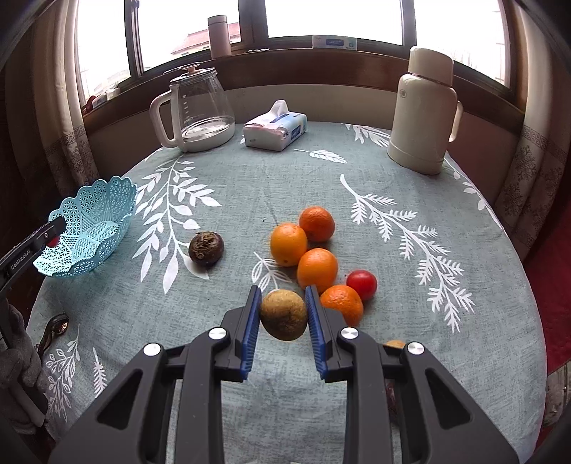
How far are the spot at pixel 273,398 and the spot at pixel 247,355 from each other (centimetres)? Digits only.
9.7
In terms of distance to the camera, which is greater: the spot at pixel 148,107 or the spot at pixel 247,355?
spot at pixel 148,107
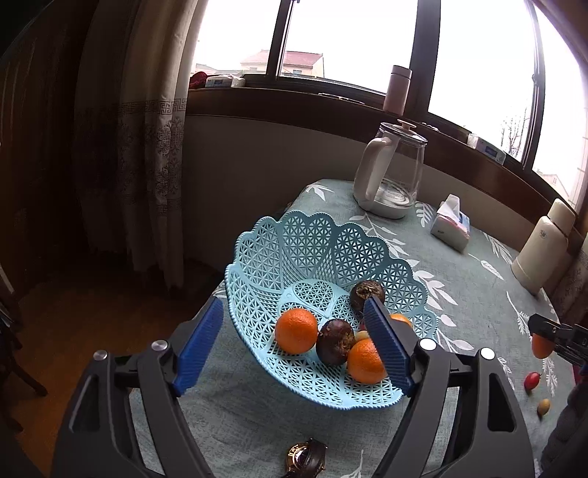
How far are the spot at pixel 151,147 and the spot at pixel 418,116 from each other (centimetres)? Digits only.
97.9
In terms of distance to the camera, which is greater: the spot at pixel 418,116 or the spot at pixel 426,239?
spot at pixel 418,116
